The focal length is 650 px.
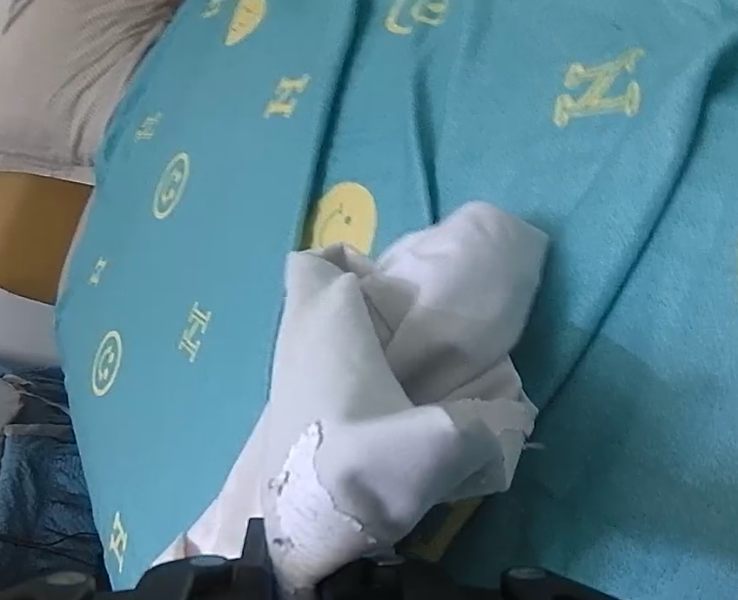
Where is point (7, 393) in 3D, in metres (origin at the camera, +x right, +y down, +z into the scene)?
(-0.656, 0.159, 1.035)

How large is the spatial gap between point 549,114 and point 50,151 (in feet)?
2.902

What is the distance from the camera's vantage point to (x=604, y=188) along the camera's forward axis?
23.1cm

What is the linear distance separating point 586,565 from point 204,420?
304mm

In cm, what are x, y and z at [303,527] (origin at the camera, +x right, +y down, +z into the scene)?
(-1.0, 3.7, 10.0)

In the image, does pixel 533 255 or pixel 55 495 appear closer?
pixel 533 255

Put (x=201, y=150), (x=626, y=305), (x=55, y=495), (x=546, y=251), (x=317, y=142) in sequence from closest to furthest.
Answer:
1. (x=626, y=305)
2. (x=546, y=251)
3. (x=317, y=142)
4. (x=201, y=150)
5. (x=55, y=495)

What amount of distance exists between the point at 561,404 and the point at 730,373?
2.46 inches

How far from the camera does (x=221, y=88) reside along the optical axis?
620mm

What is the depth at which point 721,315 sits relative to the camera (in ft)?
0.603

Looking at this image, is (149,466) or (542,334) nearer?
(542,334)

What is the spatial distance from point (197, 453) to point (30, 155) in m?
0.758

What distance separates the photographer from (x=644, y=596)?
0.546ft

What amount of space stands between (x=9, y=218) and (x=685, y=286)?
3.579 feet

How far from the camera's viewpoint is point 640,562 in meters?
0.172

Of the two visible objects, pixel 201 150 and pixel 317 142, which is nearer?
pixel 317 142

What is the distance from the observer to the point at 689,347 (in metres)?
0.189

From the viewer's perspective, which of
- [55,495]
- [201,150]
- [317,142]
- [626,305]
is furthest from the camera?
[55,495]

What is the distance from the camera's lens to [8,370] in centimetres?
119.0

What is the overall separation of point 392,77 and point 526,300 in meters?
0.237

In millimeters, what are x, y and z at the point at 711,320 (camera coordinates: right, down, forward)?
(110, 4, 186)

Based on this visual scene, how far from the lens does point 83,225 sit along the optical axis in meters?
0.914

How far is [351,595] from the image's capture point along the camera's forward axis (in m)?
0.091
